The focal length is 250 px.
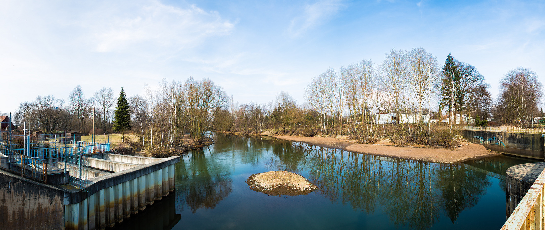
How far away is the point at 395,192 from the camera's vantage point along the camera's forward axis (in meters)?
13.8

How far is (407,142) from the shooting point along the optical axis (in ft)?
104

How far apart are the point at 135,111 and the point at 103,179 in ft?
142

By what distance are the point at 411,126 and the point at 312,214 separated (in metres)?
30.0

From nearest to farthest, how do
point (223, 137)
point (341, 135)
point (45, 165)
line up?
point (45, 165), point (341, 135), point (223, 137)

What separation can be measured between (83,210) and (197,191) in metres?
6.71

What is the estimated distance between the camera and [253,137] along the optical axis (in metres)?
54.2

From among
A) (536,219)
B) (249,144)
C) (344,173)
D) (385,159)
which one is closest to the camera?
(536,219)

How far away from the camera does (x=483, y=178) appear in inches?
673

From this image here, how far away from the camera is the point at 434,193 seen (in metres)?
13.6

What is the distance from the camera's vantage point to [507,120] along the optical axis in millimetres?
43064

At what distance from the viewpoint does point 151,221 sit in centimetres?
991

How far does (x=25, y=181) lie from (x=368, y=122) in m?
46.0

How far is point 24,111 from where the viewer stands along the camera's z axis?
44.1 m

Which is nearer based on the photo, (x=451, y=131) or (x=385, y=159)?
(x=385, y=159)

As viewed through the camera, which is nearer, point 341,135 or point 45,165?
point 45,165

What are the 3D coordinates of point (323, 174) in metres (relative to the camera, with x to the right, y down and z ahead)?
(3.74, 4.37, 18.39)

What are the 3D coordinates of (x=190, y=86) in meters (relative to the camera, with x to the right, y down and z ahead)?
(-12.81, -4.32, 37.77)

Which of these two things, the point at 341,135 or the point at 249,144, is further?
the point at 341,135

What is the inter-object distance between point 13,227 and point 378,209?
1279cm

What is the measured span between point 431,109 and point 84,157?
1457 inches

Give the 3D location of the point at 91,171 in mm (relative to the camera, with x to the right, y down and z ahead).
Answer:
(-9563, 2990, 12659)

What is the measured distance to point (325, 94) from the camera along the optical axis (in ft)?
172
